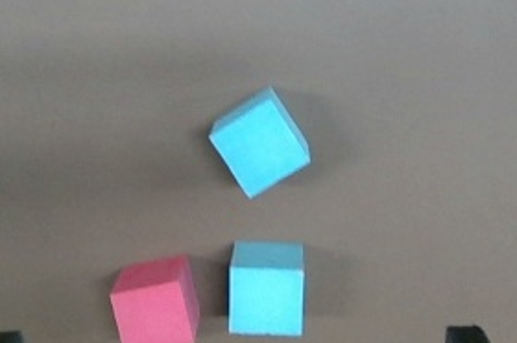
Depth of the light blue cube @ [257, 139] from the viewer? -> 57.2 centimetres from the camera.
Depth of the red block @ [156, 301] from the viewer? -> 59.3 centimetres from the camera.
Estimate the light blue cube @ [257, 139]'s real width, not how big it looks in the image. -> Roughly 6.2 centimetres.
